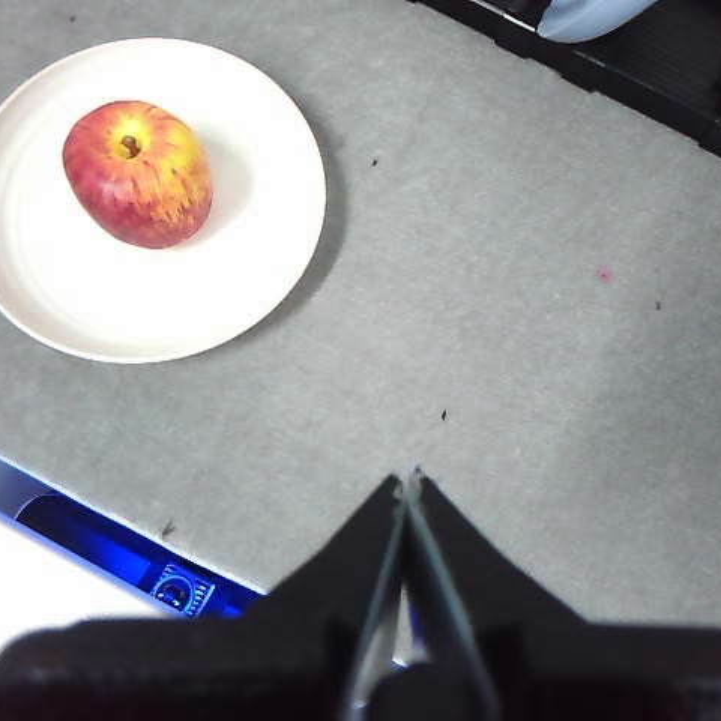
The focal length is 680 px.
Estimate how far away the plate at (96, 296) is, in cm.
41.1
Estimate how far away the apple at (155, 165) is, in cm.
34.8
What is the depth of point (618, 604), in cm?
37.3
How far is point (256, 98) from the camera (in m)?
0.418
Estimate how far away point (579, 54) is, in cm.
42.8
